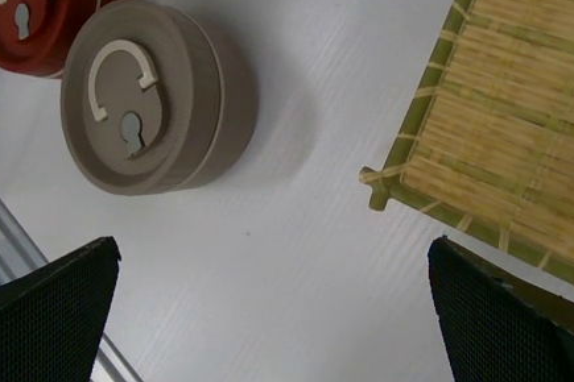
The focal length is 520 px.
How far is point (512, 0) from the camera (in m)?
0.24
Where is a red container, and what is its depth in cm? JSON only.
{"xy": [28, 28], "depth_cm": 34.7}
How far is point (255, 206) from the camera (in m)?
0.33
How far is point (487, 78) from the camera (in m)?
0.25
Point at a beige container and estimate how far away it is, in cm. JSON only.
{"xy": [157, 86], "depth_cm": 29.0}
